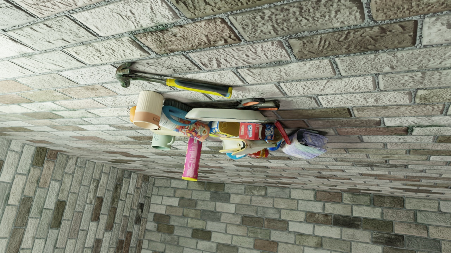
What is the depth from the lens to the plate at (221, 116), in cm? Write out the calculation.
Edge pixels: (185, 116), (266, 118)
True span across the view ≈ 26.3 cm
Span in pixels = sqrt((266 - 185)^2 + (118 - 116)^2) = 81 px
Focal length ≈ 320 px
Distance from the camera = focal length * true span / span in pixels = 320 * 26.3 / 81 = 103.9 cm
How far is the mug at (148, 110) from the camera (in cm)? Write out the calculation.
Edge pixels: (152, 90), (144, 128)
True span across the view ≈ 12.5 cm
Span in pixels = sqrt((152 - 144)^2 + (128 - 90)^2) = 39 px
Distance from the camera = focal length * true span / span in pixels = 320 * 12.5 / 39 = 102.6 cm
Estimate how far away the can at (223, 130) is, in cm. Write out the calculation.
Edge pixels: (208, 125), (239, 126)
True span across the view ≈ 12.0 cm
Span in pixels = sqrt((239 - 208)^2 + (126 - 125)^2) = 31 px
Distance from the camera = focal length * true span / span in pixels = 320 * 12.0 / 31 = 123.9 cm
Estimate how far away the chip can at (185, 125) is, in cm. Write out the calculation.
Edge pixels: (161, 114), (209, 132)
True span across the view ≈ 18.6 cm
Span in pixels = sqrt((209 - 161)^2 + (132 - 114)^2) = 51 px
Distance from the camera = focal length * true span / span in pixels = 320 * 18.6 / 51 = 116.7 cm
